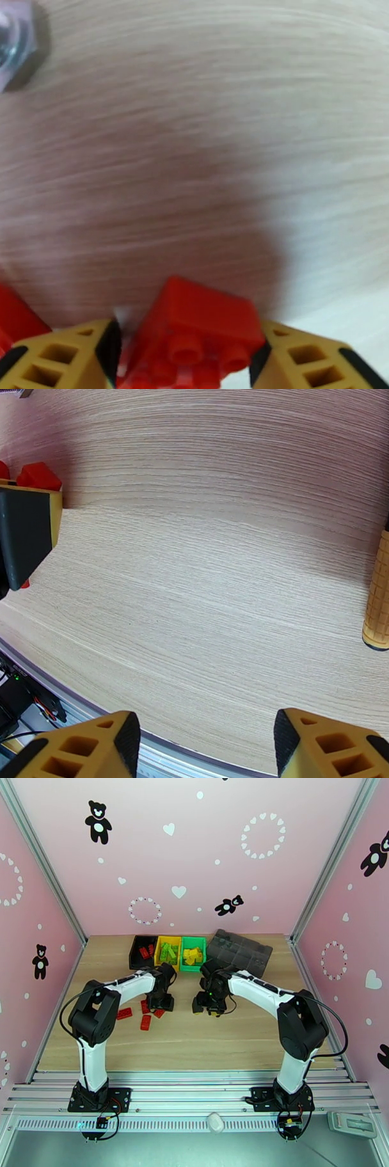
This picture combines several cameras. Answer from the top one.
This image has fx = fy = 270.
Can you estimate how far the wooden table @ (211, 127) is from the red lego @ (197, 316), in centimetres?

around 4.9 centimetres

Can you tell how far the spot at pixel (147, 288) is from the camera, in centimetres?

around 8.0 centimetres

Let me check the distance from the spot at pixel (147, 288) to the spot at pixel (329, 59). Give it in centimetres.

around 8.6 centimetres

